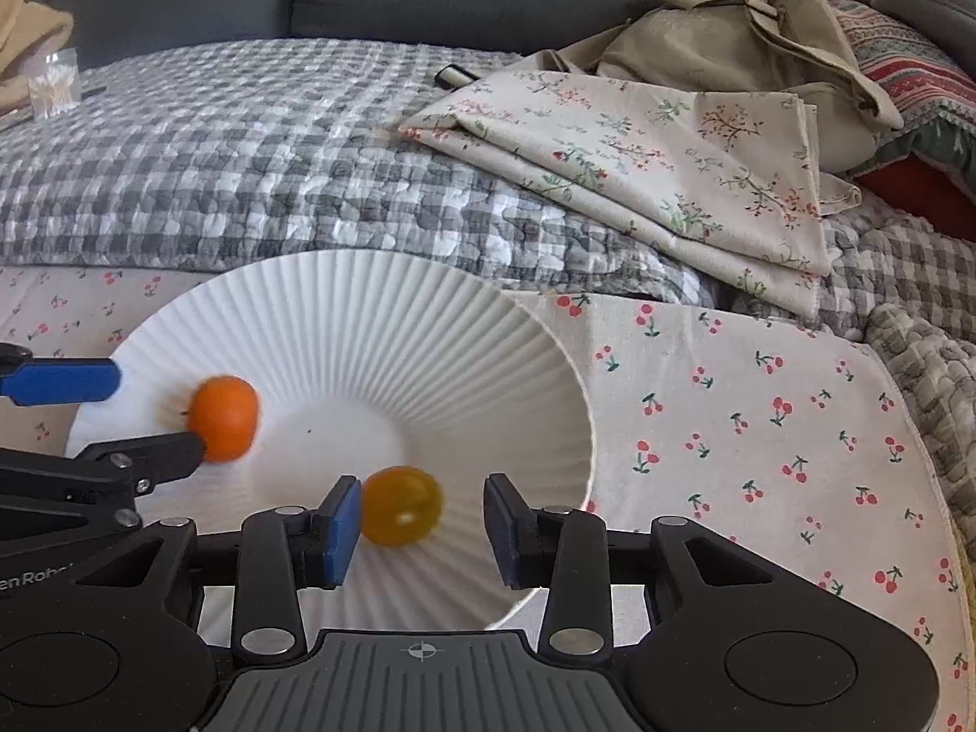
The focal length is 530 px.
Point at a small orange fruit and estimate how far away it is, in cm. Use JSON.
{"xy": [224, 406], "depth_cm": 20.5}
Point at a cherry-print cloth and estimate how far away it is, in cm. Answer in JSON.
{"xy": [777, 435], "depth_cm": 22.4}
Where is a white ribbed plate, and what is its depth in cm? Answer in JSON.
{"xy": [373, 358], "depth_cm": 25.2}
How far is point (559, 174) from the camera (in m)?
0.316
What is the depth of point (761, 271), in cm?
27.8
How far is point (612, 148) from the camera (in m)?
0.344
